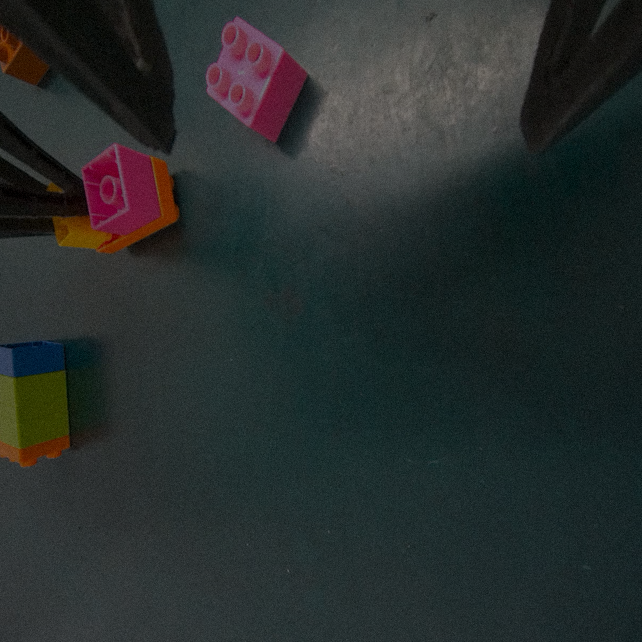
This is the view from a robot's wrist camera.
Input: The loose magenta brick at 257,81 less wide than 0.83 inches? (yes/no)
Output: no
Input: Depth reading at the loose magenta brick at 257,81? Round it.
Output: The distance between the lens and the loose magenta brick at 257,81 is 6 inches.
